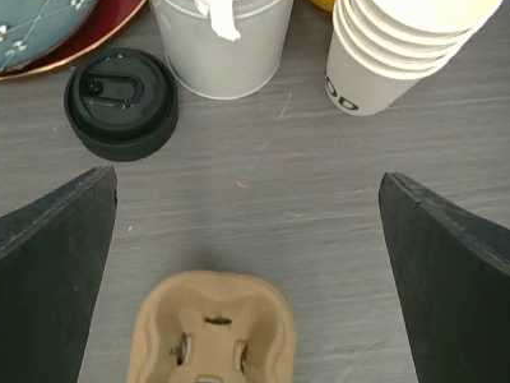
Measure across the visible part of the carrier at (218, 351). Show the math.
Actual size ≈ 10.4 cm
Opposite edges: (131, 351), (295, 351)
Apparent size = 295 - 131 = 164 px
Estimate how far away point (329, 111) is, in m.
0.438
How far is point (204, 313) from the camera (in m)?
0.354
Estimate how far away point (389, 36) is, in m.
0.294
